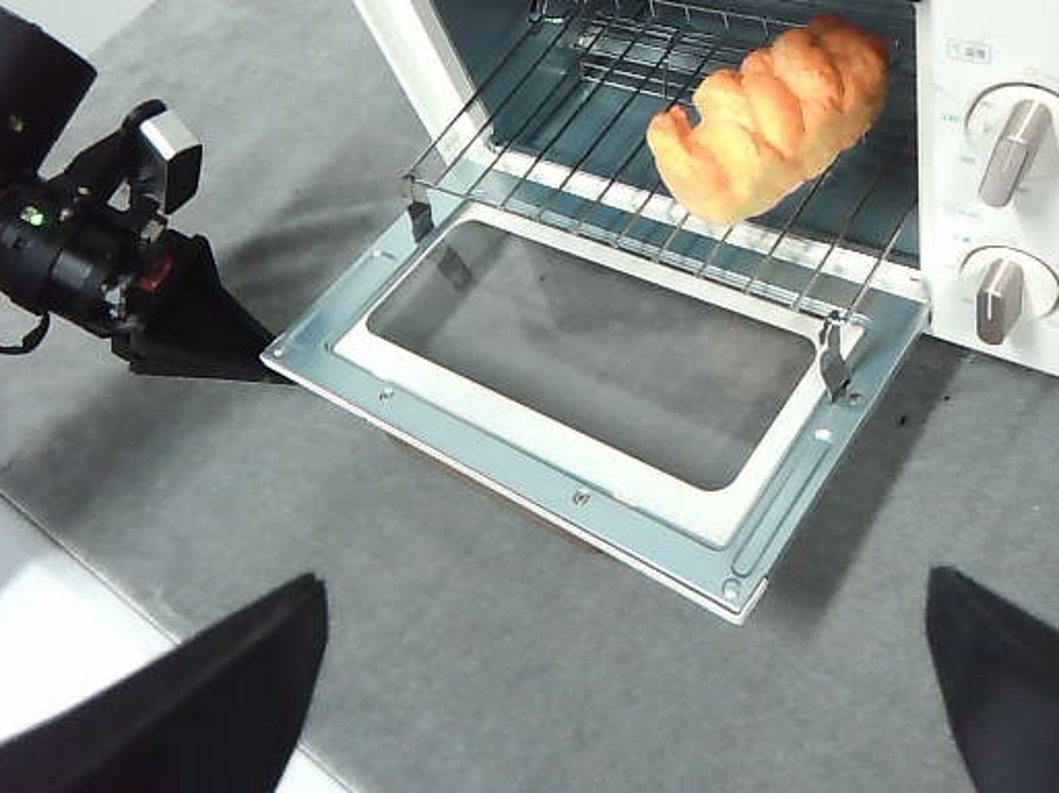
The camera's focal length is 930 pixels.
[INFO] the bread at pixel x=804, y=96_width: 2.2 in.
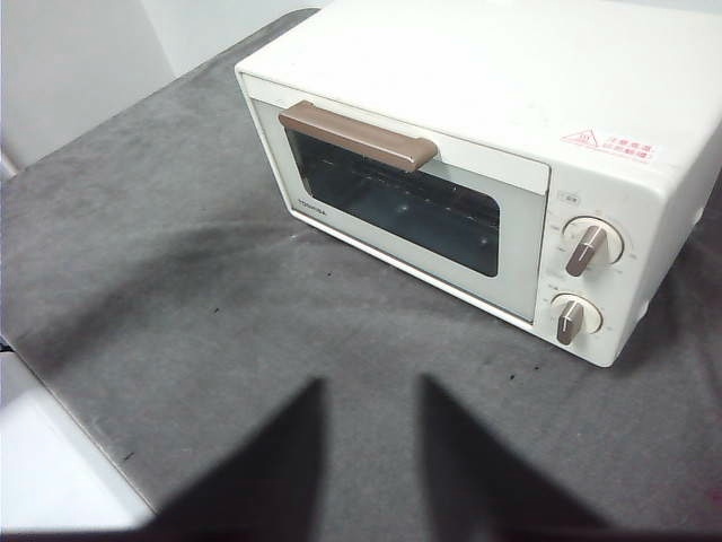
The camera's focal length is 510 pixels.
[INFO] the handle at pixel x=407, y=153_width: 0.9 in.
